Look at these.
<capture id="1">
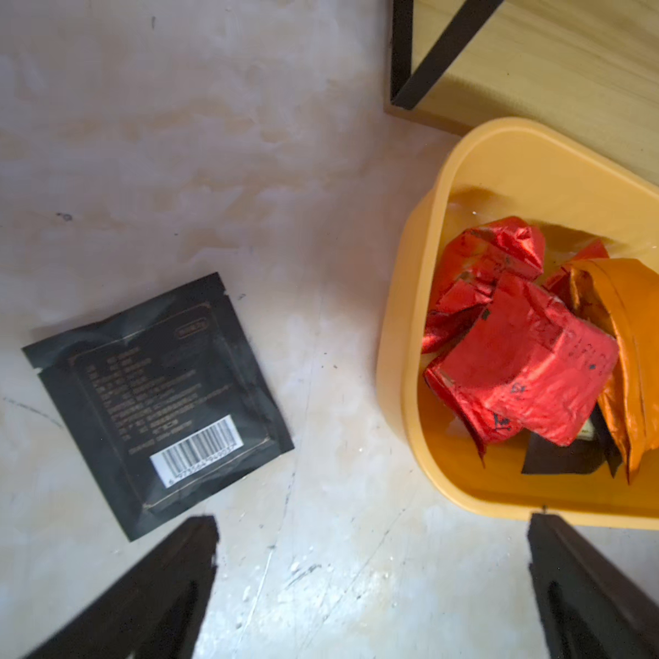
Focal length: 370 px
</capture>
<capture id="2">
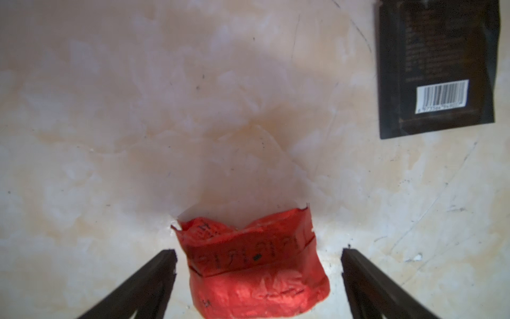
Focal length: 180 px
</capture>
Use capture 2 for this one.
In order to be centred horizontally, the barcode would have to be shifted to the left.
